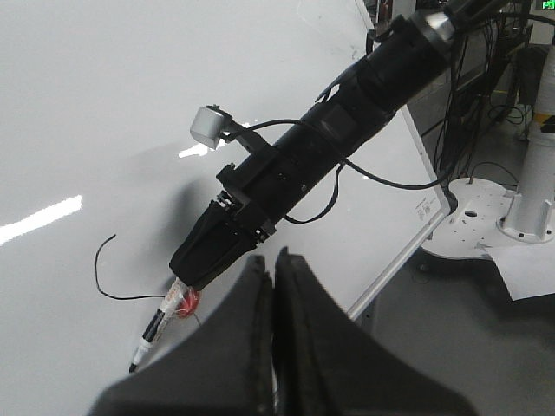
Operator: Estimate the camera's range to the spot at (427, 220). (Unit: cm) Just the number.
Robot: 78.0
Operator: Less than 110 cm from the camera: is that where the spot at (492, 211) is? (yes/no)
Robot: No.
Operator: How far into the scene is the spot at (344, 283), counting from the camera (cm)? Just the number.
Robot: 58.1
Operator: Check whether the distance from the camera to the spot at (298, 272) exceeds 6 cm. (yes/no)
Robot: Yes.
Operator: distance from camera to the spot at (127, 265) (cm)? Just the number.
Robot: 39.5
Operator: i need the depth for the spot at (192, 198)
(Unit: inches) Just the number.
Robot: 17.8
